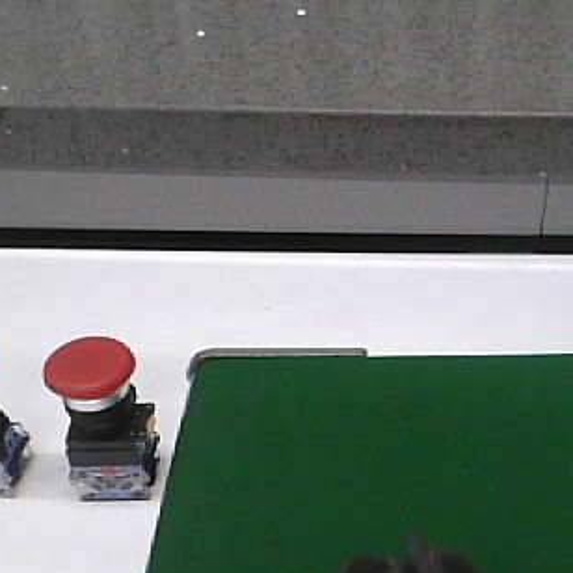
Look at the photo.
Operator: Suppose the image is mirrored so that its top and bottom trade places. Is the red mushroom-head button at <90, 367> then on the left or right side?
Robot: left
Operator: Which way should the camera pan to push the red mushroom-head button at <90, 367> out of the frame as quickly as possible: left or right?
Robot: right
